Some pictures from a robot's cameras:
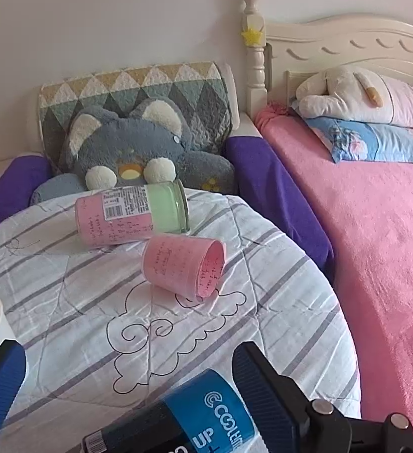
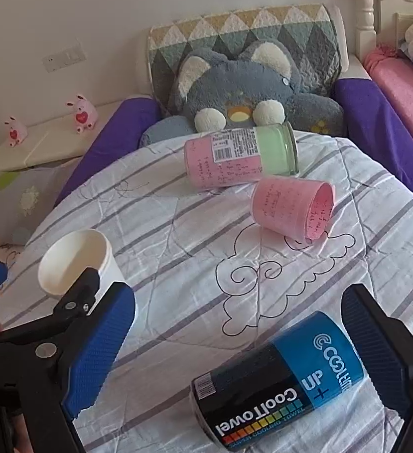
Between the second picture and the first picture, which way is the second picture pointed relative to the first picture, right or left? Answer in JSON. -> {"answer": "left"}
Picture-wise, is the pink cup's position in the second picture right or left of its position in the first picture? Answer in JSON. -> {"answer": "right"}
